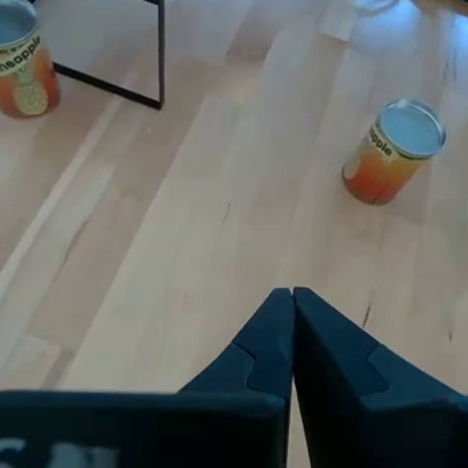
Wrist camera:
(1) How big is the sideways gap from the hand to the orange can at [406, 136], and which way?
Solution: 13.9 cm to the right
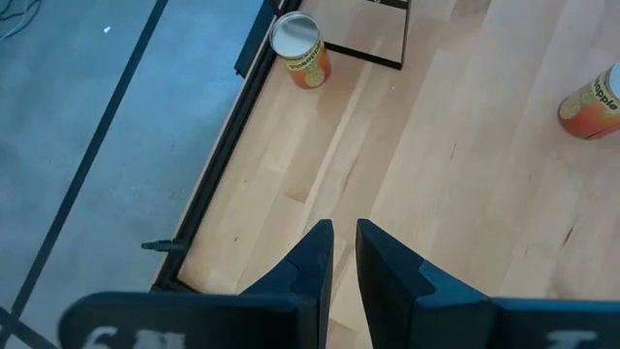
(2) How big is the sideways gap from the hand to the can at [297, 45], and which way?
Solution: 3.1 cm to the left
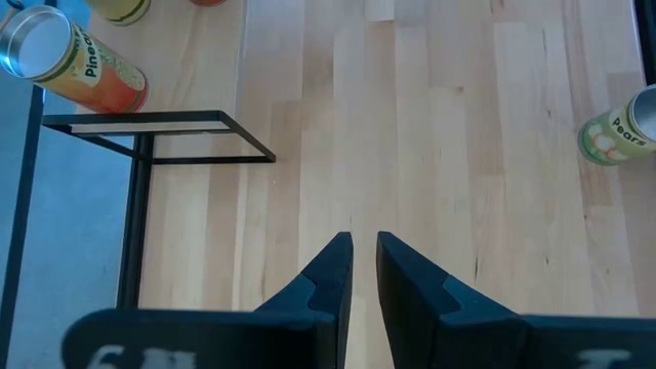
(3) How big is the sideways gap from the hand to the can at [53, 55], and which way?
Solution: 25.0 cm to the left
